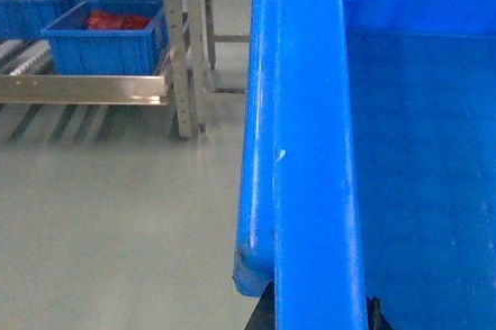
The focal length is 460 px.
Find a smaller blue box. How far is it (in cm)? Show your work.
Position in the image: (83, 52)
Edge pixels: (44, 36), (163, 36)
Size in the image = 163 - 44 = 119 px
Real size ≈ 36.6 cm
Distance = focal length · real size / size in the image = 460 · 36.6 / 119 = 141.5 cm
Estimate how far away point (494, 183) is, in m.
0.27
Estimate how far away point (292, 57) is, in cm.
9.8
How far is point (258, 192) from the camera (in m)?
0.10
